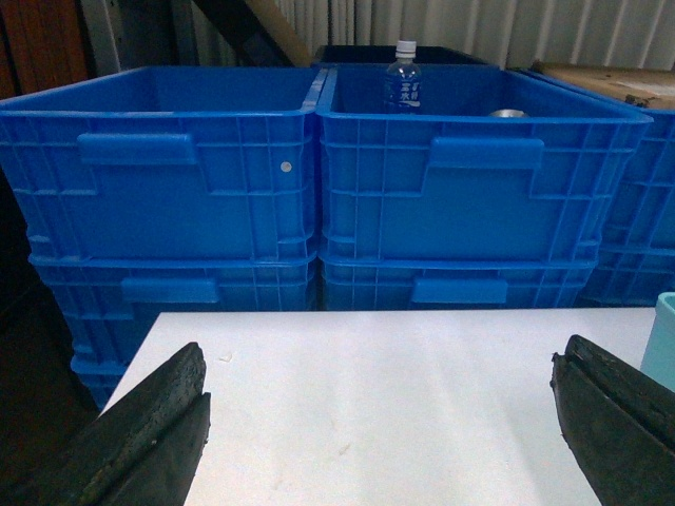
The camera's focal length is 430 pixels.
I'm trying to figure out how much farther back point (245,309) is than point (574,420). Any idea, in inches?
The difference in camera distance, point (245,309) minus point (574,420), is 15.6 inches.
Along the viewing direction, how far away is point (128,235), in inches?
The distance from the camera to point (128,235) is 17.4 inches.
I need to know which of point (77,67) and point (55,279) is farther from the camera.
As for point (77,67) and point (55,279), the farther away is point (77,67).
Is point (475,40) in excess of 200 inches from the lens?
nope
